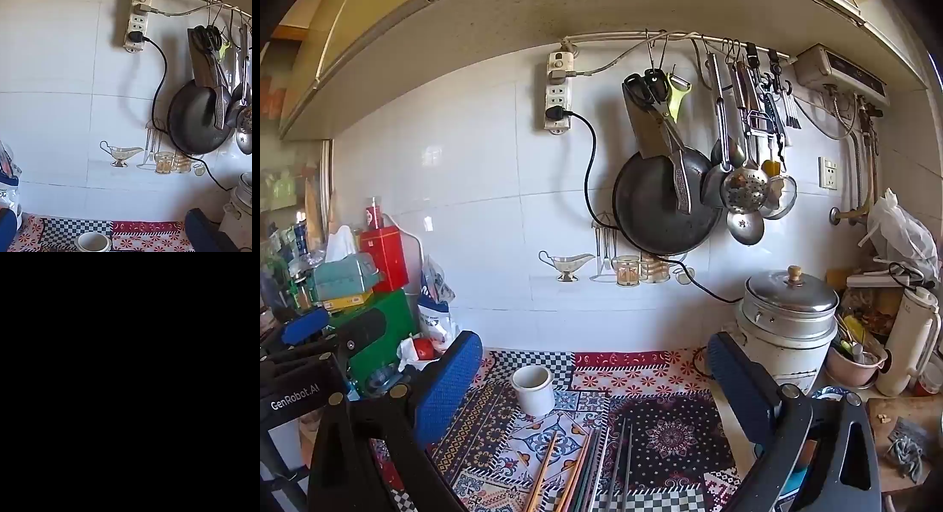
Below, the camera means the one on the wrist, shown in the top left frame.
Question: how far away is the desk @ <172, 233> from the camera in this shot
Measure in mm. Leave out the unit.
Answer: 646

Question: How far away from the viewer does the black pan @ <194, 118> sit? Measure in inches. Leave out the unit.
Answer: 21.4

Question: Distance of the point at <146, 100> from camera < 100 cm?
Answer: yes

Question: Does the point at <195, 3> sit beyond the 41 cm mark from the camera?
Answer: yes

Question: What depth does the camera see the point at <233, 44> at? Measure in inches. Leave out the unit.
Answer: 23.2

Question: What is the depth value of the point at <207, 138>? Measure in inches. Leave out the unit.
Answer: 22.4

